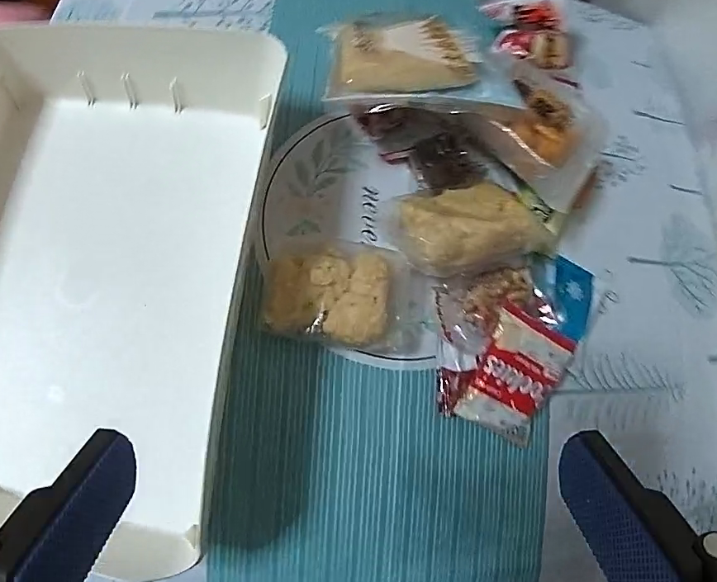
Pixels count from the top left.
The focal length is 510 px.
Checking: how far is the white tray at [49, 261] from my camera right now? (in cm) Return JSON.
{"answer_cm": 30.9}
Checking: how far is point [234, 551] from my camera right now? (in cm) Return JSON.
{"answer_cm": 28.1}
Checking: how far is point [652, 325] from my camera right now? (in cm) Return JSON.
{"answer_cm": 37.4}
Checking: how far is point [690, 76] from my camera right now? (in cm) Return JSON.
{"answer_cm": 44.8}
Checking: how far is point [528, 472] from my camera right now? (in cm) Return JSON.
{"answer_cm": 32.6}
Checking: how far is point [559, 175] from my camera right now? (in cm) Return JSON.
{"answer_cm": 32.1}
